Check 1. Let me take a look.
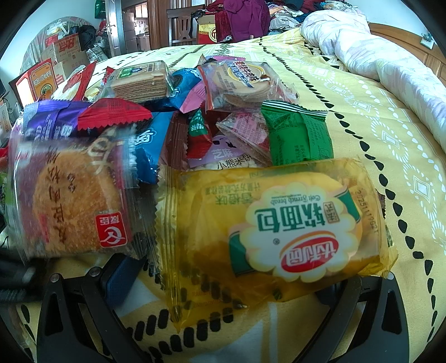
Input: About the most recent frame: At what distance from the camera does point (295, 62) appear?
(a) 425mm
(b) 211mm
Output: (a)
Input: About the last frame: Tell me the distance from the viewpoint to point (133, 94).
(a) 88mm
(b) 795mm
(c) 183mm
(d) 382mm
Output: (a)
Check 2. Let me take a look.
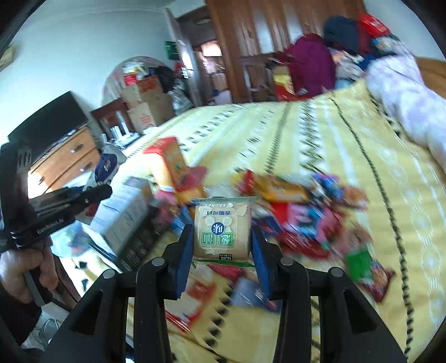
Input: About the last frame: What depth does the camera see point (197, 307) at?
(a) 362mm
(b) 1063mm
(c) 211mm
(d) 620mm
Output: (c)
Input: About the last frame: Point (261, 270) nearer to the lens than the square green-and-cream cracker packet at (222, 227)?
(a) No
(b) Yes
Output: (b)
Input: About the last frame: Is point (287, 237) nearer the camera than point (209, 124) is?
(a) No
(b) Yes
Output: (b)
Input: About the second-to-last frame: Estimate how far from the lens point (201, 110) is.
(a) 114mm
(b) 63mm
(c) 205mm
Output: (a)
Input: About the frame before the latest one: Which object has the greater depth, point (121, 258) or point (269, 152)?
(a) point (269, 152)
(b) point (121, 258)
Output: (a)
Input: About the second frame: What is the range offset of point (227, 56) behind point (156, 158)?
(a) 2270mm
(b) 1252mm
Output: (b)
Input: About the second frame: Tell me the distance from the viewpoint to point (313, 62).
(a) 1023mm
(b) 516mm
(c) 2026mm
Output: (a)
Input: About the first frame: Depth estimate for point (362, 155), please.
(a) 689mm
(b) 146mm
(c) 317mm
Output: (b)
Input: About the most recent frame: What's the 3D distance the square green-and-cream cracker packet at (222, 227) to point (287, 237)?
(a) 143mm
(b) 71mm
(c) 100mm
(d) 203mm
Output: (d)
